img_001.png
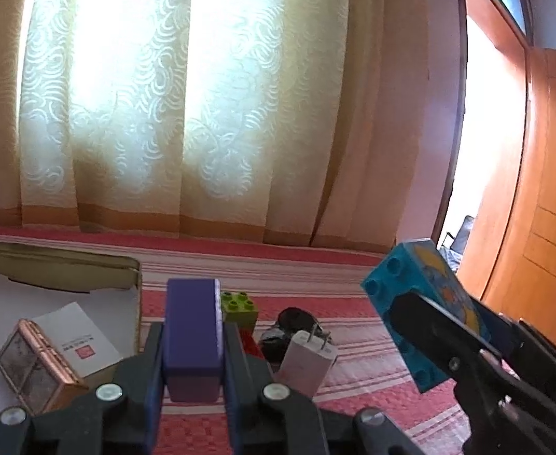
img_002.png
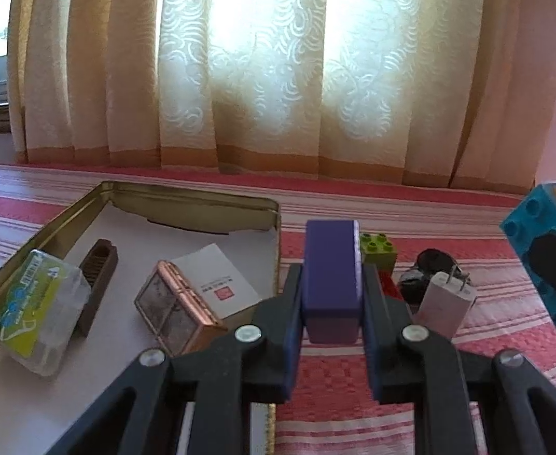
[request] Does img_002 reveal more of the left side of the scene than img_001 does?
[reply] yes
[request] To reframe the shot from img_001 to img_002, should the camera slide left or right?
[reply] left
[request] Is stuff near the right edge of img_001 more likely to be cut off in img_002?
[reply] yes
